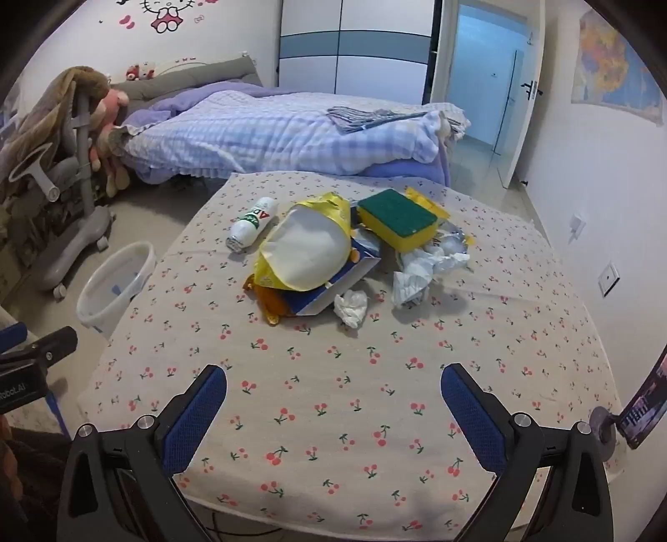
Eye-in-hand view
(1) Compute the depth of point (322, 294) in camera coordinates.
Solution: 25.4cm
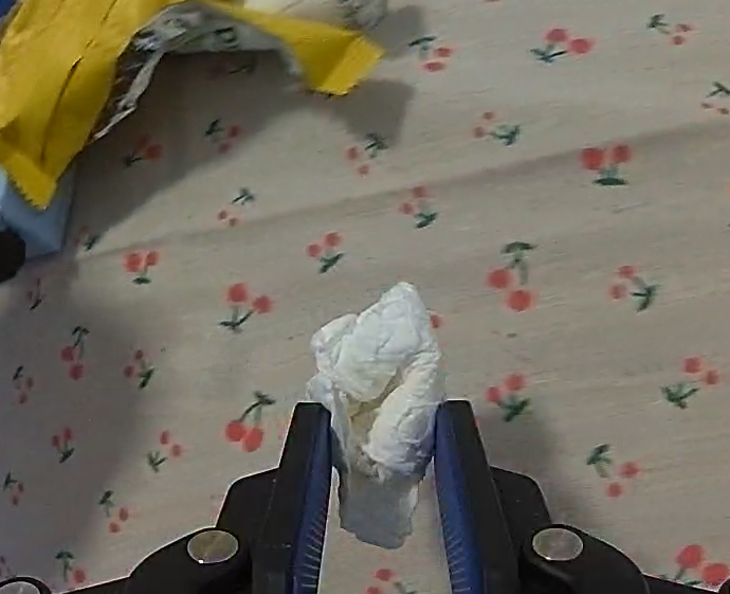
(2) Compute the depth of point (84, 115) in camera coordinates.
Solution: 19.0cm
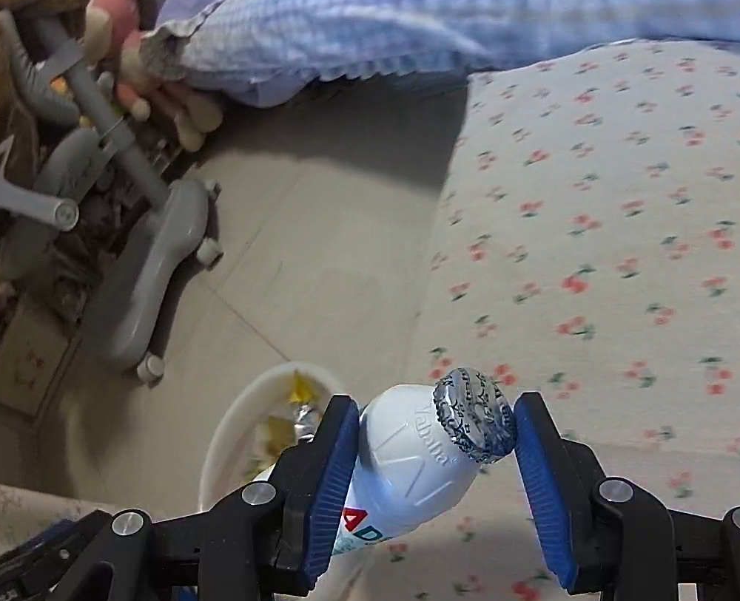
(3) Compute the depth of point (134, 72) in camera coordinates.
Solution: 119.8cm
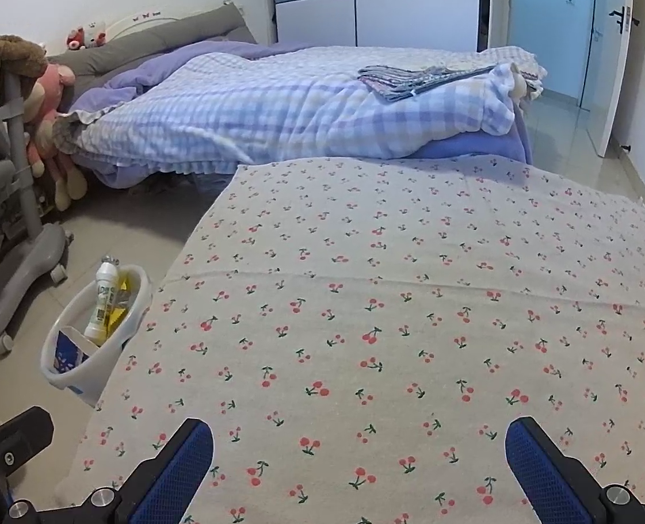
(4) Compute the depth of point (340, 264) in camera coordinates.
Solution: 36.8cm
